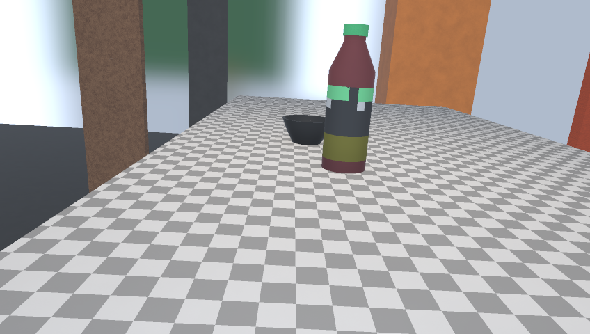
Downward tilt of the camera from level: 15 deg
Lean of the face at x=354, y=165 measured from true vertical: 1 deg
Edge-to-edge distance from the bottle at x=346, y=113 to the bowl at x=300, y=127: 3.4 inches
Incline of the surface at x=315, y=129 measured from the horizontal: 66 deg
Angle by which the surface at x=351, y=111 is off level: 90 deg
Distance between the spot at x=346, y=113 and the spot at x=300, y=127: 6.2 inches
